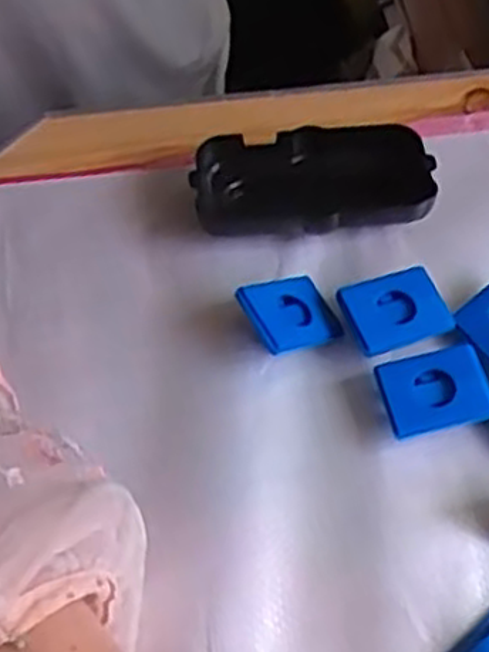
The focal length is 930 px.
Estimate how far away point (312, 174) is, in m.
0.43
